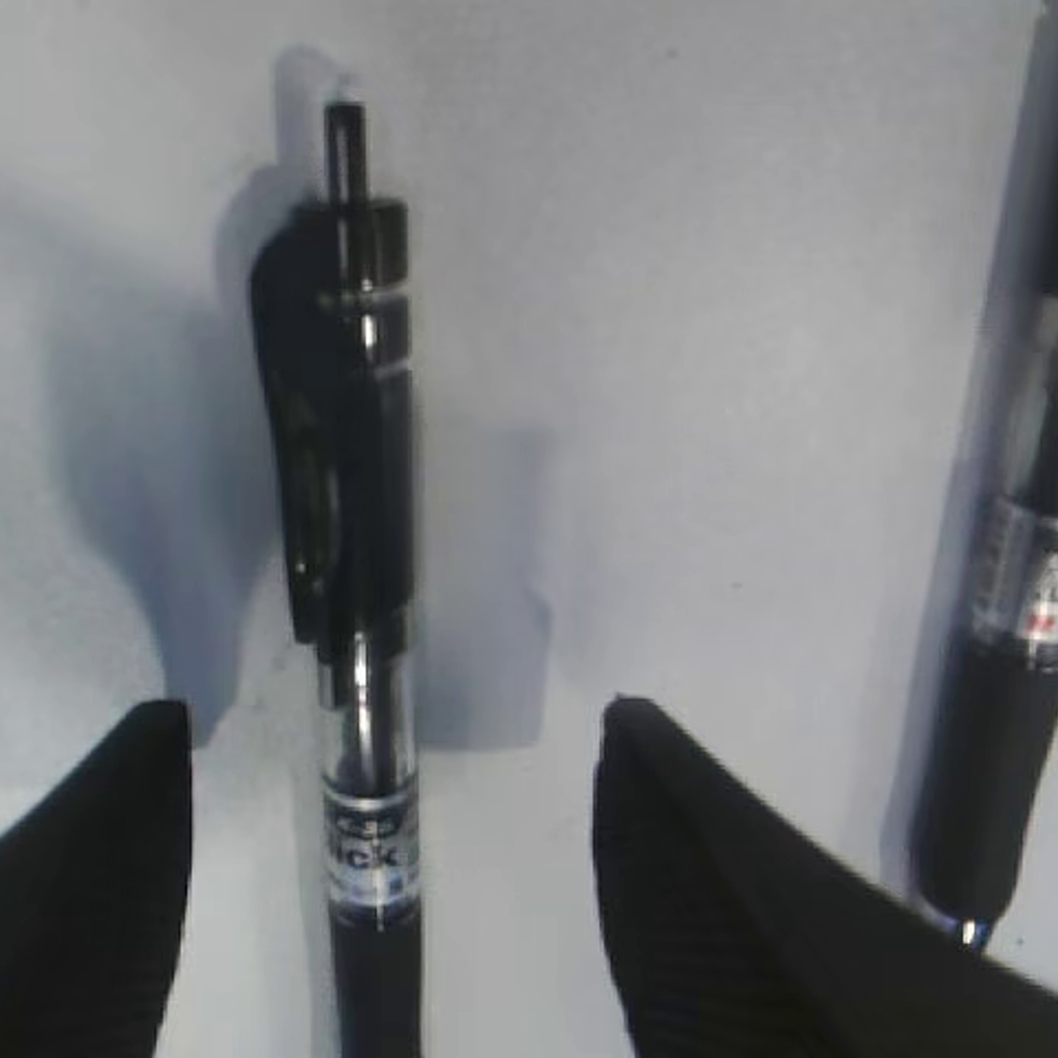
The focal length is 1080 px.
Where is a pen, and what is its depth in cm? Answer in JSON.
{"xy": [325, 281], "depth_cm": 10.4}
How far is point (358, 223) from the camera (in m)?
0.10
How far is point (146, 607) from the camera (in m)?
0.12
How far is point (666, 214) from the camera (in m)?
0.11
